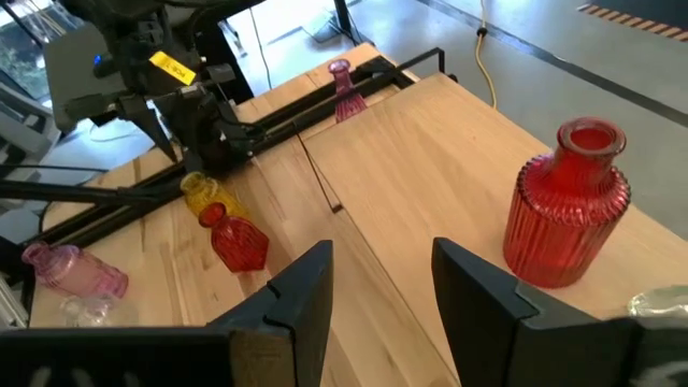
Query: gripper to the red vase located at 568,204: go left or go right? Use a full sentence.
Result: In this image, the red vase located at 568,204 sits on the gripper's right.
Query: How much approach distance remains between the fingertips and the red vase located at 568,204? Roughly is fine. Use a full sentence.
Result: The fingertips would draw even with the red vase located at 568,204 after a forward move of 0.08 metres.
